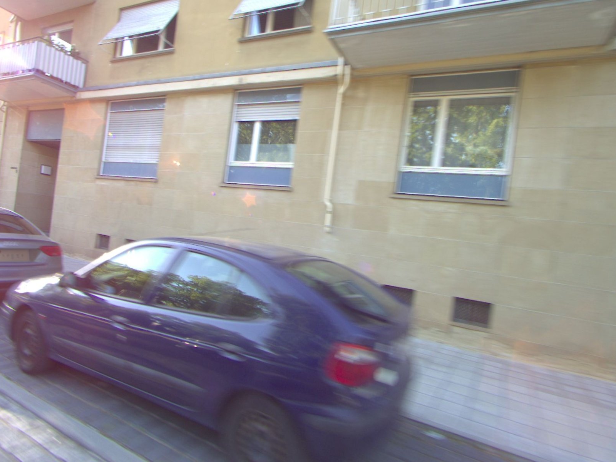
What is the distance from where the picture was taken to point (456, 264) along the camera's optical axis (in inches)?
253

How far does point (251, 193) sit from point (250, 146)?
119cm

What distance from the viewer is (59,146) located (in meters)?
12.5

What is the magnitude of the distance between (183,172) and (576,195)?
7.83 m

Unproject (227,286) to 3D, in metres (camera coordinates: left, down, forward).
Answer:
(0.91, 0.60, 4.20)

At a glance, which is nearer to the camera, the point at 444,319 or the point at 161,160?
the point at 444,319

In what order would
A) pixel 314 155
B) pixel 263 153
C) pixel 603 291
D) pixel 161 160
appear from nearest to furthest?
1. pixel 603 291
2. pixel 314 155
3. pixel 263 153
4. pixel 161 160

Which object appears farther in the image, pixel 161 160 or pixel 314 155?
pixel 161 160

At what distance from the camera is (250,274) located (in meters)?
2.48

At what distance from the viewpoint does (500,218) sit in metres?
6.20

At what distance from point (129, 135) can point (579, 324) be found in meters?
10.7

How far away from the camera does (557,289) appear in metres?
5.82

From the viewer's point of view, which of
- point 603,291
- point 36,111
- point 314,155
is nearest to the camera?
point 603,291

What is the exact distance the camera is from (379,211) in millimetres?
7057

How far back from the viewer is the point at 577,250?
5.77 m

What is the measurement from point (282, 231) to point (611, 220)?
536cm

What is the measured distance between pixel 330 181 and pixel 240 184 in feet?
7.45

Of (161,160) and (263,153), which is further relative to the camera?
(161,160)

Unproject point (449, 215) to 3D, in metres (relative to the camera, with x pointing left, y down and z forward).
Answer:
(-2.36, -0.25, 6.53)

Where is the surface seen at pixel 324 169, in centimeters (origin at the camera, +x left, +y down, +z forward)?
(-32, -116, 756)

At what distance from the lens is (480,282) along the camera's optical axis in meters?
6.26

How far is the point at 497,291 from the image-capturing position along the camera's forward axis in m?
6.14

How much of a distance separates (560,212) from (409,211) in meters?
2.19
